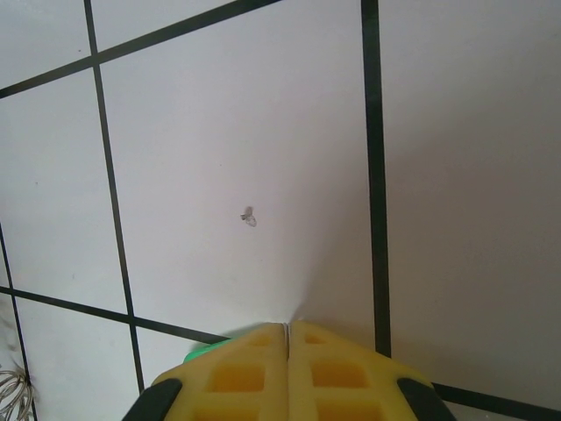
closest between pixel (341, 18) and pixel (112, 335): pixel (341, 18)
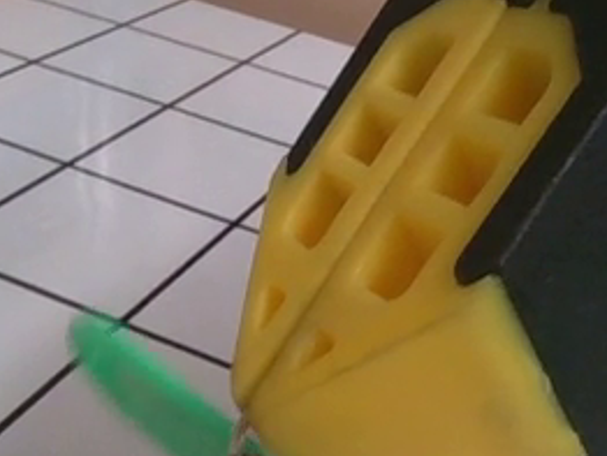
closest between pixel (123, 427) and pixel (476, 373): pixel (476, 373)
